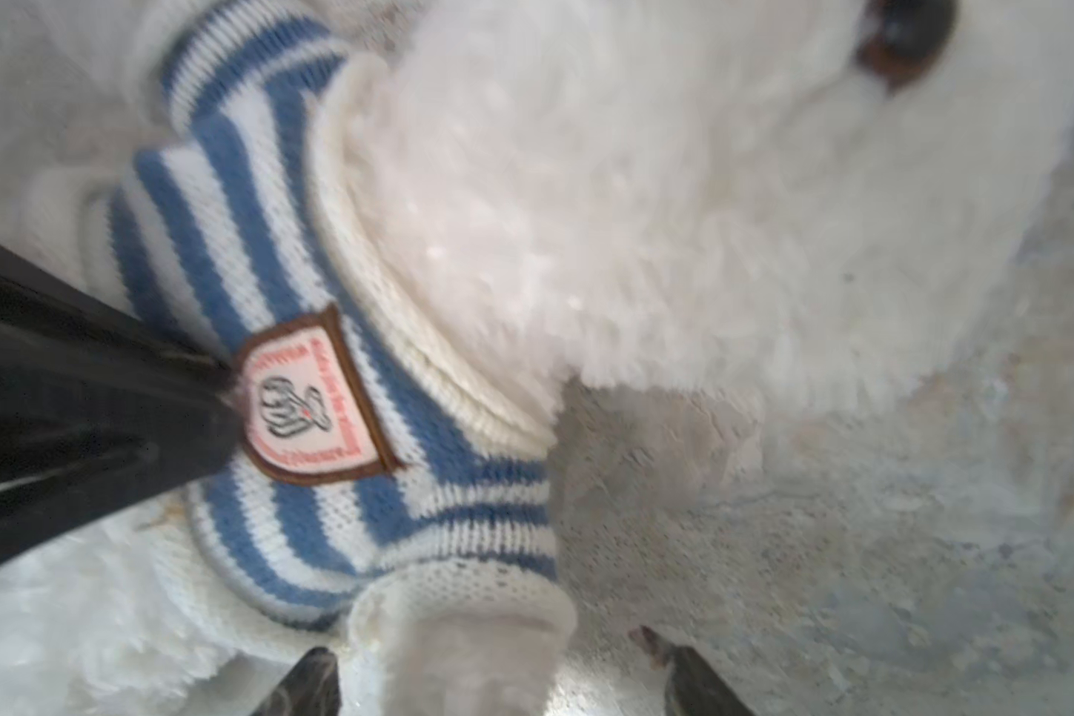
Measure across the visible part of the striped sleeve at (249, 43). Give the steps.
Physical size ≈ 3.9 cm
Edge pixels: (159, 87), (314, 12)
Size in pixels = √((314 − 159)² + (87 − 12)²) = 172 px
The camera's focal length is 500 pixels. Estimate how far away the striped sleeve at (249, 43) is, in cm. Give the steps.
Depth = focal length × physical size ÷ size in pixels = 500 × 3.9 ÷ 172 = 11.3 cm
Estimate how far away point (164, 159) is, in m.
0.108
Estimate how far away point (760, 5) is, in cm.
6.9
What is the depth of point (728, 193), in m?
0.078
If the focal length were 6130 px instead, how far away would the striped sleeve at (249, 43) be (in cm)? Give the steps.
Depth = focal length × physical size ÷ size in pixels = 6130 × 3.9 ÷ 172 = 139.0 cm
